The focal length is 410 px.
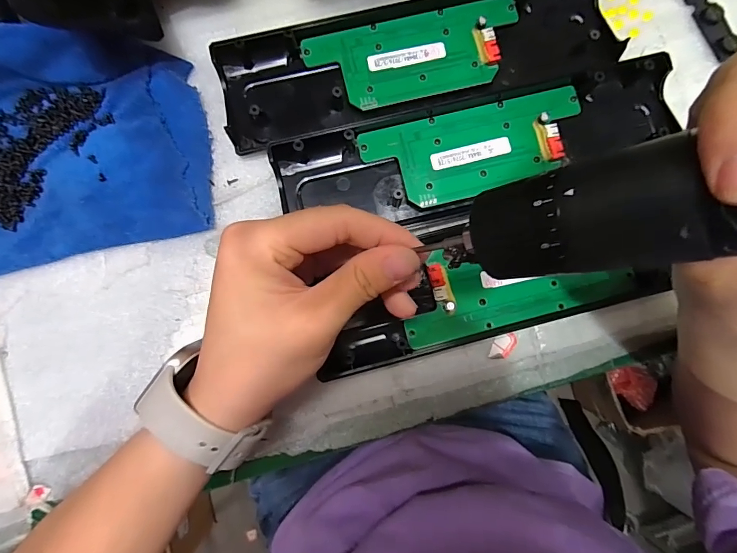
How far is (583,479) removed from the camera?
0.353 m

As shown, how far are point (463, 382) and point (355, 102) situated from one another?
185 millimetres

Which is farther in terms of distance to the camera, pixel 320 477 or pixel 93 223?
pixel 320 477

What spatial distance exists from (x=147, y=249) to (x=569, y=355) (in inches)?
10.58

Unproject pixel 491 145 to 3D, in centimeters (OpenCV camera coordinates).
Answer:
(7.6, -8.0, 25.1)

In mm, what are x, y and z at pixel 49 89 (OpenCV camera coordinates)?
(-203, -120, 259)

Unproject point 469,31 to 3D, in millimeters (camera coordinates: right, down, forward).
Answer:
(64, -154, 257)

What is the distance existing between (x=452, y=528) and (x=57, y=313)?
284 mm

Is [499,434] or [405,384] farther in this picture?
[499,434]

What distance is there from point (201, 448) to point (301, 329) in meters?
0.067

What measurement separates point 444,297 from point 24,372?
0.829ft

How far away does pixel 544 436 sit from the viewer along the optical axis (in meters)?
0.402

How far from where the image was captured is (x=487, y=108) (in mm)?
254

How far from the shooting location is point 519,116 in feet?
0.826

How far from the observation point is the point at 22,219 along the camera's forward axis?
252 mm

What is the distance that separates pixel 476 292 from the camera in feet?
0.796

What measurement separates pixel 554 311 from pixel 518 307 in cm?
2.2

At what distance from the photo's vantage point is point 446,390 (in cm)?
25.2

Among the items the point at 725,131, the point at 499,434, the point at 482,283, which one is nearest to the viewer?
the point at 725,131

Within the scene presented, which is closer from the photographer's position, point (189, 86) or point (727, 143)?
point (727, 143)

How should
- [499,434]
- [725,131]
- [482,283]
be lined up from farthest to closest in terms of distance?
[499,434], [482,283], [725,131]

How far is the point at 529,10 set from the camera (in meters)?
0.264

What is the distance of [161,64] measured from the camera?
0.254 meters
